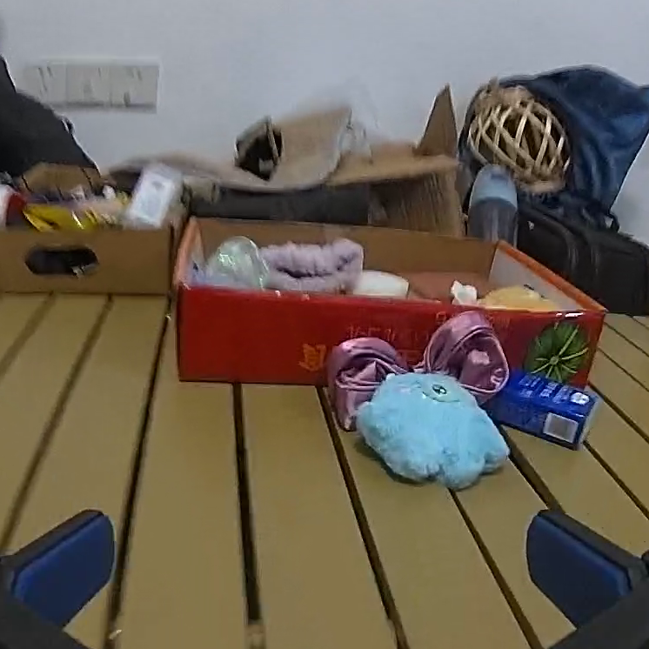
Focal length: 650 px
Going by the picture, should the wicker ball be shifted left or right to make it less off-centre?
Options: right | left
left
If a crop mistakenly cut the blue plush out of the photo, which half was kept, right or left?
Options: left | right
left
If the photo is revealed on screen with a downward wipe, which of the wicker ball or the blue plush shows up first?
Options: the wicker ball | the blue plush
the wicker ball
Which has less clearance from the photo's bottom edge, the blue plush or the wicker ball?
Options: the blue plush | the wicker ball
the blue plush
